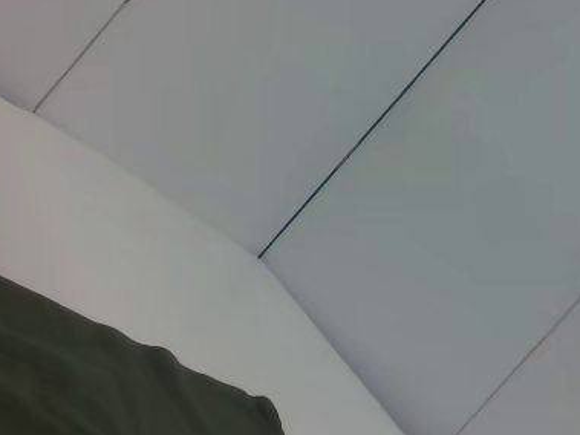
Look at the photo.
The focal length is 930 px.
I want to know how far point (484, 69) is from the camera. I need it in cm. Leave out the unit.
120.2

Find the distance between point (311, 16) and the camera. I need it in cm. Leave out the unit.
112.3

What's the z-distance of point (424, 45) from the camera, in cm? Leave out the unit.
123.4

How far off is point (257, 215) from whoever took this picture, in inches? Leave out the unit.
49.3

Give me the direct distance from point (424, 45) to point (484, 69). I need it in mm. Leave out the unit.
88

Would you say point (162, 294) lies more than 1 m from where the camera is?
no

